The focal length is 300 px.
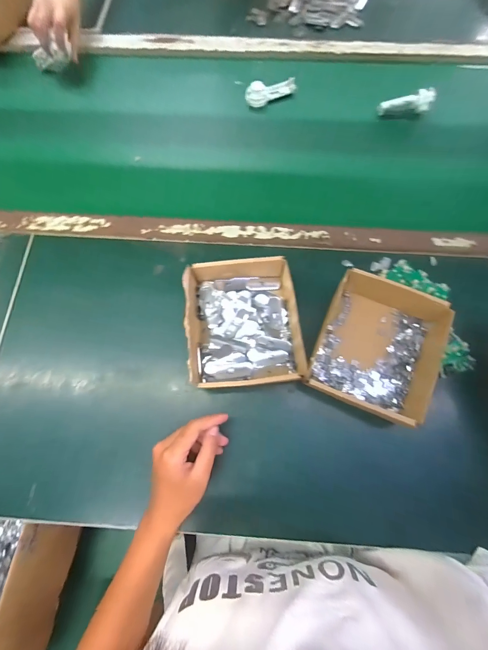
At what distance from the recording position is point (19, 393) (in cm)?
41.1

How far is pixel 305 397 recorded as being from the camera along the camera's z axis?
0.438 meters

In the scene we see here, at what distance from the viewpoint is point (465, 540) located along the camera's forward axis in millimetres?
369

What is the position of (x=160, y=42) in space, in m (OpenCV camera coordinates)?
(-0.173, -0.584, 0.620)

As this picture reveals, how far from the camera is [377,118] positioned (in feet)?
1.850

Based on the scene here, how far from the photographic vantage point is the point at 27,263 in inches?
18.54

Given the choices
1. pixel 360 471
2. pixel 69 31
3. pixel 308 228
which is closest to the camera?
pixel 360 471

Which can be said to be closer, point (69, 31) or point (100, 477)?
point (100, 477)

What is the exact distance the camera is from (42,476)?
15.07 inches

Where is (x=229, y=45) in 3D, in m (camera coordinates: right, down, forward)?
(-0.030, -0.569, 0.610)

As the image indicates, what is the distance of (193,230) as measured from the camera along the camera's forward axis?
48.4 centimetres

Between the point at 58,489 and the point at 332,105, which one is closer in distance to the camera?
the point at 58,489

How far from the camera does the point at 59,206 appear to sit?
0.780m

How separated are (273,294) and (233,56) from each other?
20.48 inches

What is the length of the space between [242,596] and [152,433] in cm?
20.4

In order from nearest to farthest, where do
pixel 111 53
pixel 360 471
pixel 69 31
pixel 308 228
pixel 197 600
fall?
pixel 197 600 → pixel 360 471 → pixel 308 228 → pixel 69 31 → pixel 111 53

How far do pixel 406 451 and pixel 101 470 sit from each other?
40.5 centimetres

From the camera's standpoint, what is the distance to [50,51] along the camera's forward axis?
21.90 inches

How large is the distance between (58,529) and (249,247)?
0.842 metres

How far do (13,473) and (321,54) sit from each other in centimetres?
87.8

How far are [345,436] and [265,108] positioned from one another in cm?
61.1

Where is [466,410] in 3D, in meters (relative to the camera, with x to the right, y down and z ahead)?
(0.307, 0.118, 0.413)
